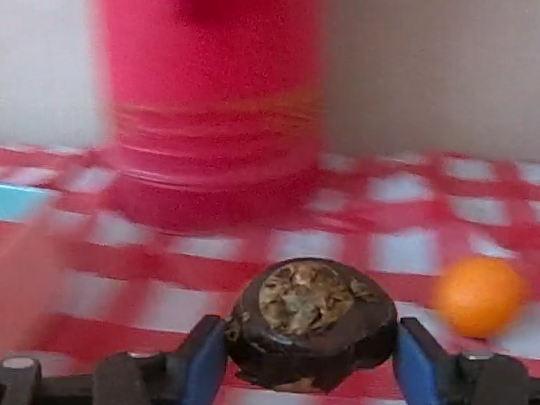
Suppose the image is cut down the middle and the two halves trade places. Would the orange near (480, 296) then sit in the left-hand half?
yes
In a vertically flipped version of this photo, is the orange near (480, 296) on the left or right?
right
